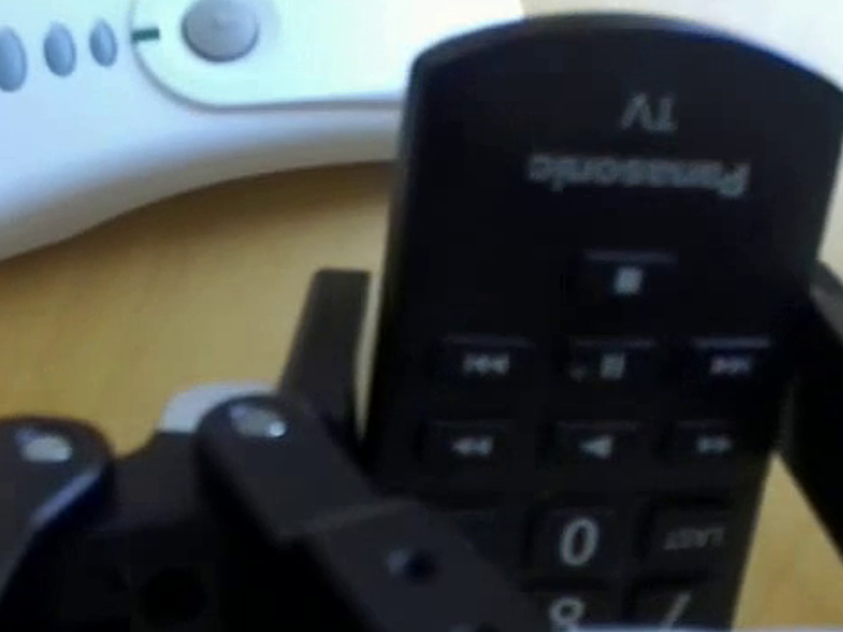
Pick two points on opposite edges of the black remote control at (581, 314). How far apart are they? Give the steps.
Physical size ≈ 4.7 cm
Opposite edges: (385, 271), (789, 360)
Size in pixels = sqrt((789 - 385)^2 + (360 - 271)^2) = 414 px
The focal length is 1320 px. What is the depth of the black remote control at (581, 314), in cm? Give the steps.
Depth = focal length * physical size / size in pixels = 1320 * 4.7 / 414 = 15.0 cm
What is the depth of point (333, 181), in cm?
28.6
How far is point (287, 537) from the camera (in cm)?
10.6
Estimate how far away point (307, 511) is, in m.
0.11
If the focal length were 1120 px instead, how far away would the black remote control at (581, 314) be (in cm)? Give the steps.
Depth = focal length * physical size / size in pixels = 1120 * 4.7 / 414 = 12.7 cm
